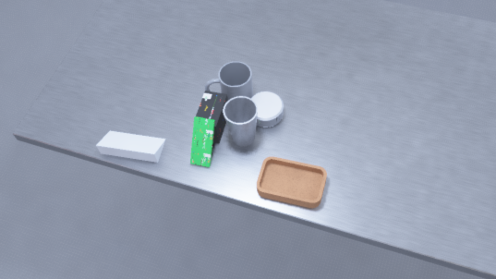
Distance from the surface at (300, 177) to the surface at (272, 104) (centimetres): 19.3
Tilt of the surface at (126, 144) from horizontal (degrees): 28
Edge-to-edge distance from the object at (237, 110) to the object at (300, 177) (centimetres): 6.2
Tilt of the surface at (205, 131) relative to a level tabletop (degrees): 47
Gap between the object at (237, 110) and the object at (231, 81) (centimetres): 4.5
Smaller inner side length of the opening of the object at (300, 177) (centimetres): 7.9
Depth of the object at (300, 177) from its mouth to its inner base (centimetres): 1.8
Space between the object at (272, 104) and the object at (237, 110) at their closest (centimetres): 1.2
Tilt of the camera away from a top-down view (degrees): 34
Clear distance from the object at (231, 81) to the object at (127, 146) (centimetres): 14.7
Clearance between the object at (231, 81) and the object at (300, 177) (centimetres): 16.5
